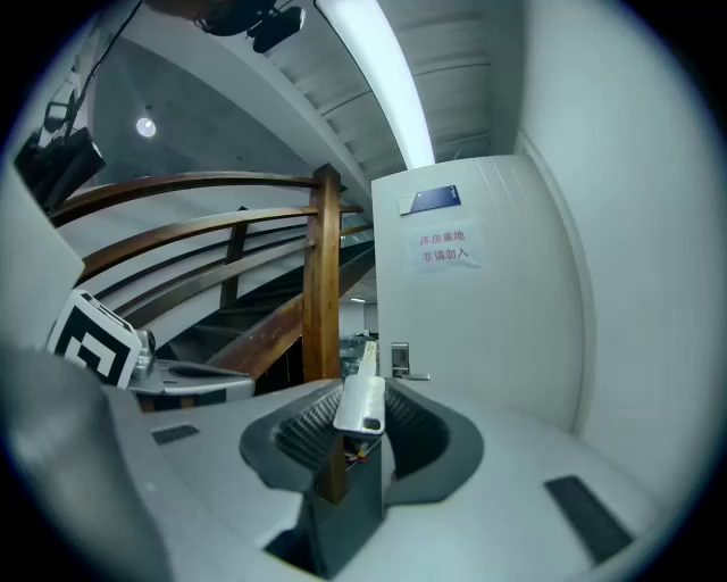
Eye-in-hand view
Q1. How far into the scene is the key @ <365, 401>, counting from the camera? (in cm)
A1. about 9.3 centimeters

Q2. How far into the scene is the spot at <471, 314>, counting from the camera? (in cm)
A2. about 58.6 centimeters

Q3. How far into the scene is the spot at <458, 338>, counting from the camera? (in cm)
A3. about 59.4 centimeters

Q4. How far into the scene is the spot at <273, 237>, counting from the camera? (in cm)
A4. about 205.9 centimeters

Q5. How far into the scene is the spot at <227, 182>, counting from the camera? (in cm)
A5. about 50.0 centimeters

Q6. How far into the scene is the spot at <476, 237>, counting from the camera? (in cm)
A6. about 61.2 centimeters

